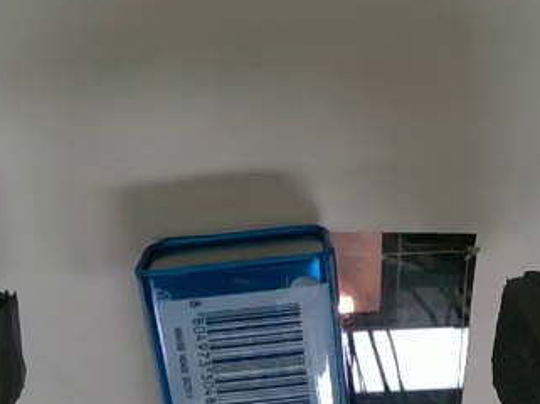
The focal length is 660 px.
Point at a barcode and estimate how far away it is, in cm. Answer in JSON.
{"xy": [256, 344], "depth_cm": 12.8}
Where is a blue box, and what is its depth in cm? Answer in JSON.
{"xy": [241, 305], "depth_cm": 12.5}
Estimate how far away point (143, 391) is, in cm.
15.4
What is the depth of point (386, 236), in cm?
14.4
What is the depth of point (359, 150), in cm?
13.7
